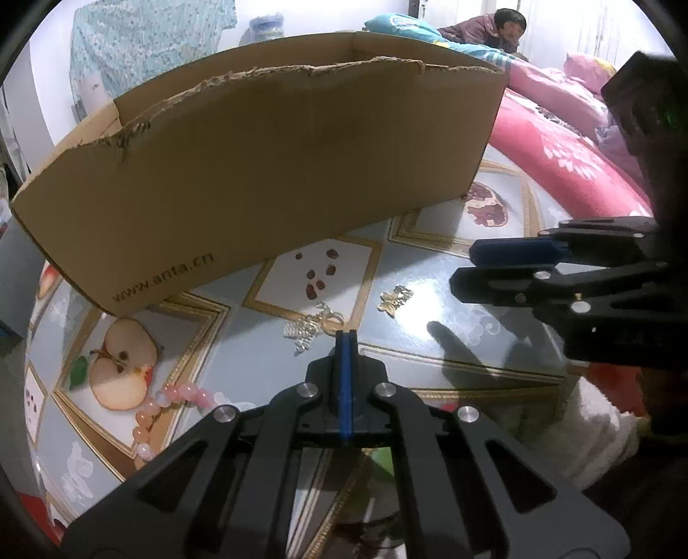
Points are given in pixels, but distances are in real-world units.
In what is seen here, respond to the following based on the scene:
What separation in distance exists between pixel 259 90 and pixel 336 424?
0.386 ft

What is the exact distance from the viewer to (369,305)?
0.14 metres

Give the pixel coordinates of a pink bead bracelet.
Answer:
(171, 402)

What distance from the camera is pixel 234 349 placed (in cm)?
12.5

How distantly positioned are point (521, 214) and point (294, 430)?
0.23 metres

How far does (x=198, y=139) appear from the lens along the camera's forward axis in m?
0.08

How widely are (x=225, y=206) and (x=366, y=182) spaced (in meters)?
0.08

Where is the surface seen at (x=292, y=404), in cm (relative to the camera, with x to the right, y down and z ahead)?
(-1.6, 3.9, 7.1)

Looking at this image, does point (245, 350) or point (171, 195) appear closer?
point (171, 195)

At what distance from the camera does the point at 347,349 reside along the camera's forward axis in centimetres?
10.3

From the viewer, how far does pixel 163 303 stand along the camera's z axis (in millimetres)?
139

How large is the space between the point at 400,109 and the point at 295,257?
0.11 m

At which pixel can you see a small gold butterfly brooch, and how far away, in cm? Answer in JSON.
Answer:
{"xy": [395, 298], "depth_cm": 14.5}

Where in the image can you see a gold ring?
[333,329]

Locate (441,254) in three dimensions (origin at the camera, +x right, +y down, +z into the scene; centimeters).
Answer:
(6.2, -1.4, 16.5)

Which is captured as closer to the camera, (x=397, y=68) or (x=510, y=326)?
(x=397, y=68)

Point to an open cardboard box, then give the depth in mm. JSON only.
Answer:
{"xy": [267, 171], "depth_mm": 111}

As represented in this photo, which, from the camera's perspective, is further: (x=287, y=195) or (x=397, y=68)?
(x=287, y=195)

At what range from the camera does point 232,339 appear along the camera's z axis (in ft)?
0.42

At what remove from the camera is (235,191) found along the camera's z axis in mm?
111

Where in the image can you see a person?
(494, 30)

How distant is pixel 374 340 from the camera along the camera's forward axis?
13.1 centimetres
